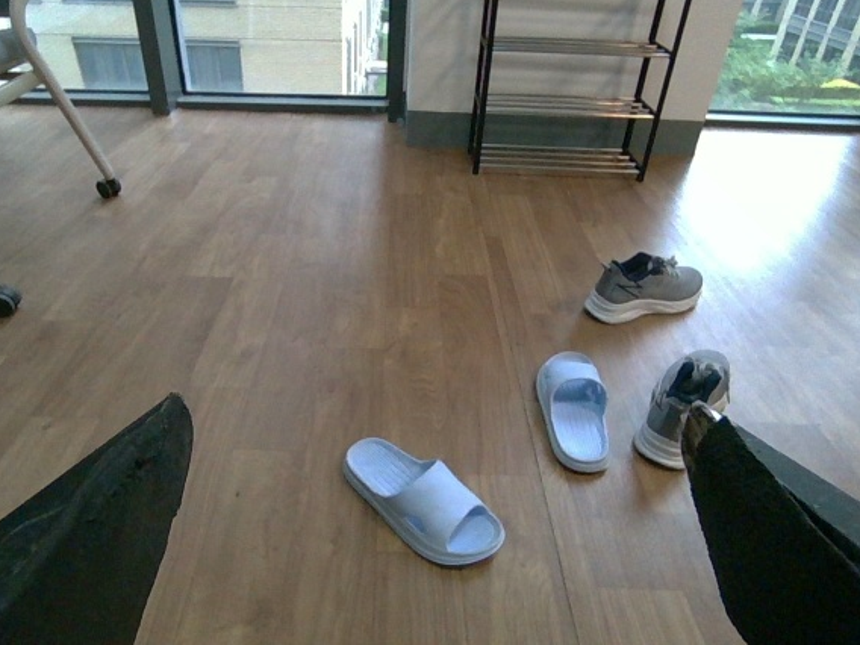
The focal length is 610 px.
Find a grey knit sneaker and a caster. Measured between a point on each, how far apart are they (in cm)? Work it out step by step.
Grey knit sneaker: pixel (642, 285), depth ≈ 101.7 cm
Caster: pixel (3, 300), depth ≈ 103.3 cm
Offset across the image ≈ 109.2 cm
Depth offset = 103.3 − 101.7 = 1.6 cm
Total distance = √(offset across the image² + depth offset²) = √(109.2² + 1.6²) = 109.2 cm
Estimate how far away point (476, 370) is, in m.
0.908
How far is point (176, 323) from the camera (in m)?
1.011
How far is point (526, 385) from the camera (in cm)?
88.1
